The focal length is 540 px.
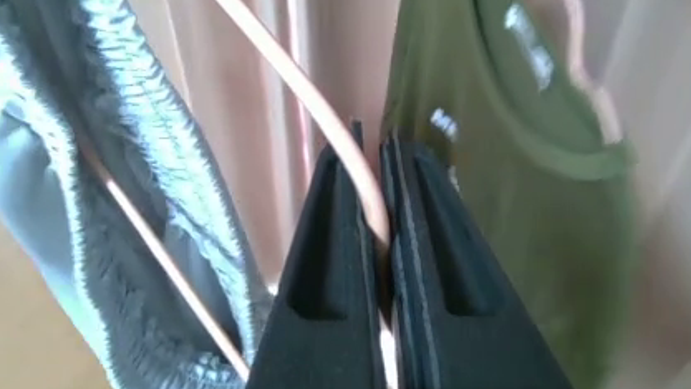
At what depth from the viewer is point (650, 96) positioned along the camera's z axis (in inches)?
19.30

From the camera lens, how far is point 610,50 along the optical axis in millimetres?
475

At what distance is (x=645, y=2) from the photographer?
1.429 ft

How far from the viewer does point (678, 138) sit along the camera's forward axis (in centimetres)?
50.8

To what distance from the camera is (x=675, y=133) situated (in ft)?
1.659

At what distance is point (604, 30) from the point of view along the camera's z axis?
0.466 metres
